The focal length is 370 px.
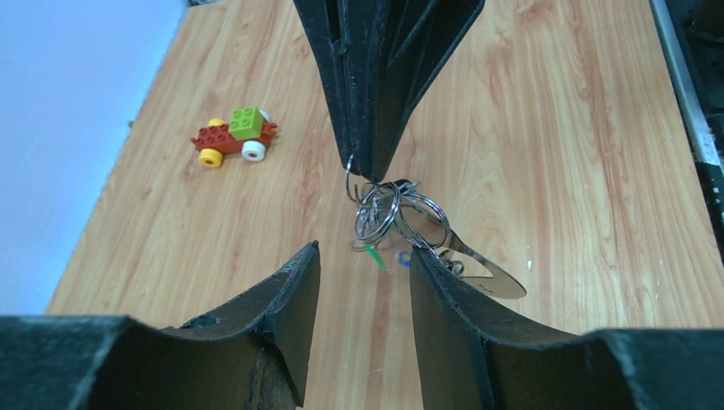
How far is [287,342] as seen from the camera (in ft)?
0.27

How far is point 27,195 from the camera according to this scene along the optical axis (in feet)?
1.53

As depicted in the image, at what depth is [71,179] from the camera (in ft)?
1.69

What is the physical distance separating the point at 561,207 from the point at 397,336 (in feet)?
0.62

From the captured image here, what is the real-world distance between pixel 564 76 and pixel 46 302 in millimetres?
693

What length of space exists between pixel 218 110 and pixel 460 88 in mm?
343

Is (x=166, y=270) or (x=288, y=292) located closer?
(x=288, y=292)

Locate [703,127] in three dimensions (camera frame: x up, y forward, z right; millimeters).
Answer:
(73, 330, 302)

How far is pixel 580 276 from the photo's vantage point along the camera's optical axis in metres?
0.31

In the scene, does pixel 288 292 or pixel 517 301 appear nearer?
pixel 288 292

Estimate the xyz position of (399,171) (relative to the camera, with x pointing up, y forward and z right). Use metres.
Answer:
(0.040, 0.401, 0.034)

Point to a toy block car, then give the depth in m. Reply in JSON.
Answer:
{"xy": [232, 137], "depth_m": 0.453}

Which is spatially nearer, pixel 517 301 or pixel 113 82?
pixel 517 301

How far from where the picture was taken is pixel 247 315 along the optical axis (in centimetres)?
7.9

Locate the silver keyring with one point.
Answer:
(481, 268)

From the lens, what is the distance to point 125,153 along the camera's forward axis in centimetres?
55.5

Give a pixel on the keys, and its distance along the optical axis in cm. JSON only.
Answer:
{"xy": [391, 211], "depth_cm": 14.0}

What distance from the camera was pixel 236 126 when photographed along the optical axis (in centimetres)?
43.6

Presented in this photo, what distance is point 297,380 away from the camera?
9.7cm

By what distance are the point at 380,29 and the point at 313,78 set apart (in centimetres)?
43.5
